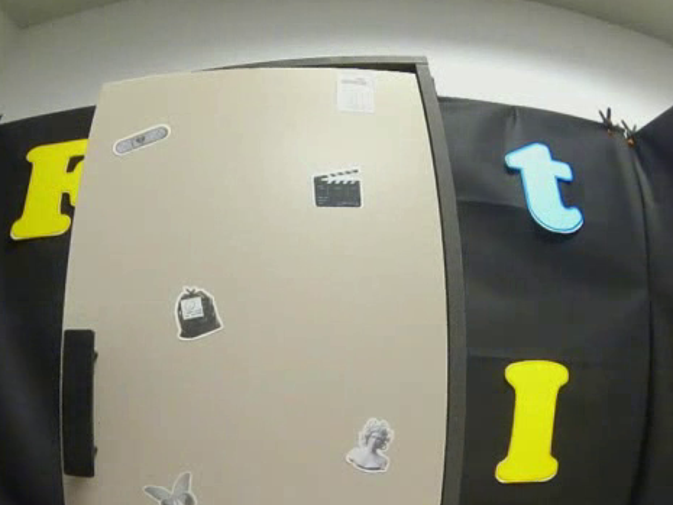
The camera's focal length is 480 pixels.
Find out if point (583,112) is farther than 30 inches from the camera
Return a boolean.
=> true
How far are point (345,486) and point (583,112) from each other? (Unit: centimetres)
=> 143.0 centimetres
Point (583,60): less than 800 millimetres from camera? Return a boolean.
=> false
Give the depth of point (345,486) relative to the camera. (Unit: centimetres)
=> 34.8 centimetres
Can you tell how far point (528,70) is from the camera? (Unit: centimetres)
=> 136.4 centimetres
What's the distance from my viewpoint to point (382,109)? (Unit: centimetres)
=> 47.2 centimetres
